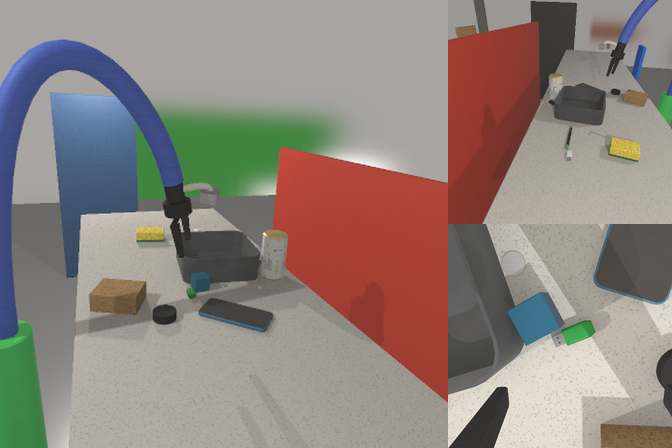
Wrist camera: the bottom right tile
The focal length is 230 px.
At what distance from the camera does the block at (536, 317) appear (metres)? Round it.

Approximately 0.21 m.

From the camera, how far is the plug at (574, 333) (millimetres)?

Approximately 229 mm.

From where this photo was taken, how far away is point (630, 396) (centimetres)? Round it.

Approximately 24 cm.

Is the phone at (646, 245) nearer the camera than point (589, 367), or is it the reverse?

The phone at (646, 245).

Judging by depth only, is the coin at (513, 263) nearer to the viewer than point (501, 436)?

Yes.

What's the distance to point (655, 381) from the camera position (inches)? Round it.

Approximately 9 in.

